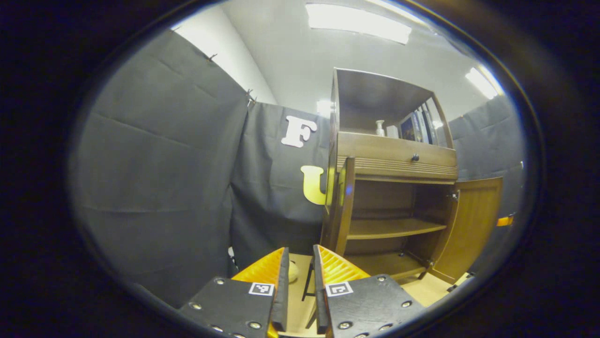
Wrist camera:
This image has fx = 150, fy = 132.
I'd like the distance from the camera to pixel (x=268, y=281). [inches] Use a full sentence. Seen from the camera, pixel (x=268, y=281) lies at a depth of 2 in.
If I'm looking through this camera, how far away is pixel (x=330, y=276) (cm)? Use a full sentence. In camera coordinates, pixel (x=330, y=276) has a depth of 6 cm.
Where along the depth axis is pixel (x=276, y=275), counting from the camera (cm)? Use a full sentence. The distance between the lens and pixel (x=276, y=275) is 6 cm.
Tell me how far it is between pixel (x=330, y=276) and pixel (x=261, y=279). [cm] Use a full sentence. Taking depth into account, pixel (x=330, y=276) and pixel (x=261, y=279) are 4 cm apart.
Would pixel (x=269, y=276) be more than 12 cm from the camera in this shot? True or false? False.
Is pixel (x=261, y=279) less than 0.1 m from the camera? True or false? True.
